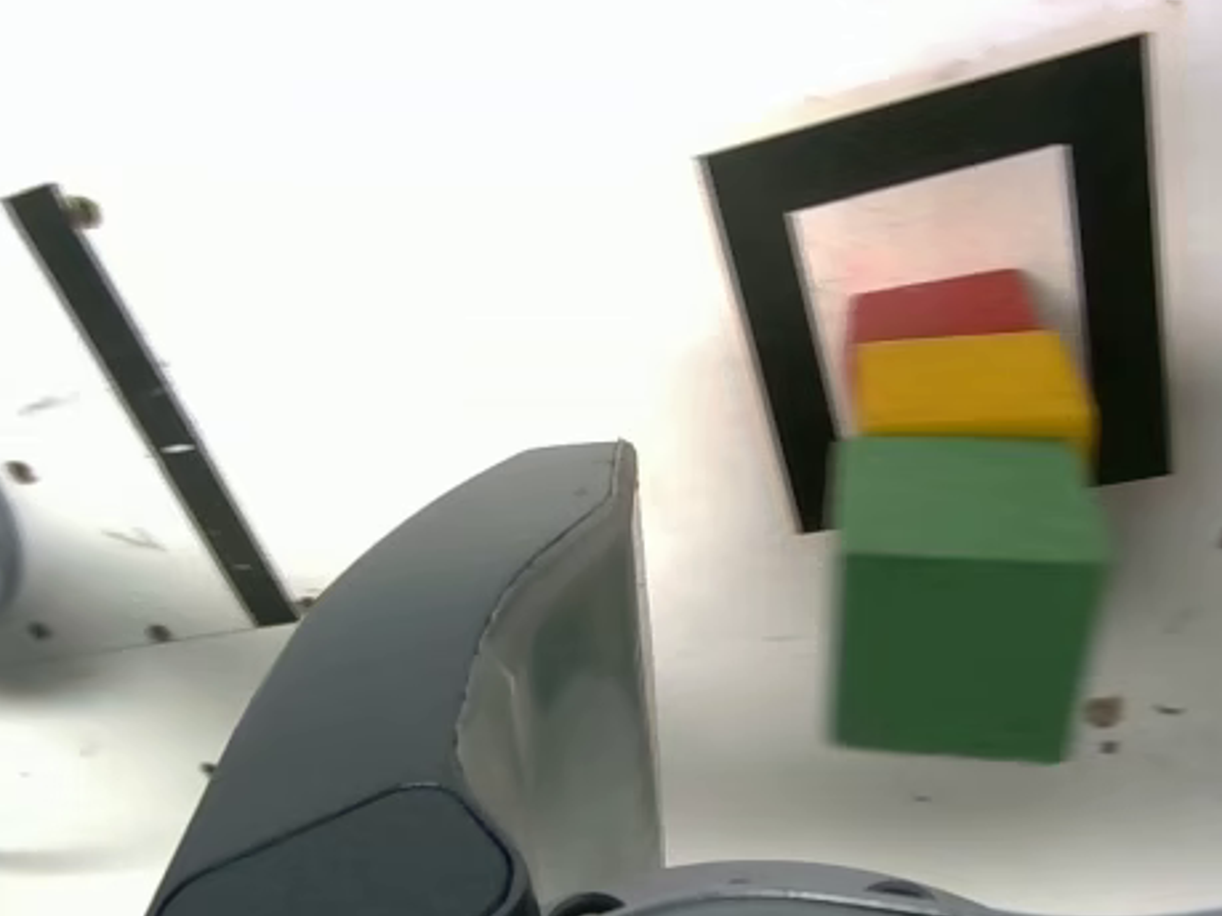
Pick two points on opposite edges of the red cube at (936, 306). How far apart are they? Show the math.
Real span ~ 4.1 cm
Endpoints: (848, 315), (1033, 298)
Apparent span = sqrt((1033 - 848)**2 + (315 - 298)**2) = 186 px
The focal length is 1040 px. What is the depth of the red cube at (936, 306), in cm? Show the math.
Distance = focal length * real span / apparent span = 1040 * 4.1 / 186 = 22.9 cm
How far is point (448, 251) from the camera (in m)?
0.270
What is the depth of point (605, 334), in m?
0.274
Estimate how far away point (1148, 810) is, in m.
0.324
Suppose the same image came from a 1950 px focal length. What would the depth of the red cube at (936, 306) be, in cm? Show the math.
Distance = focal length * real span / apparent span = 1950 * 4.1 / 186 = 43.0 cm
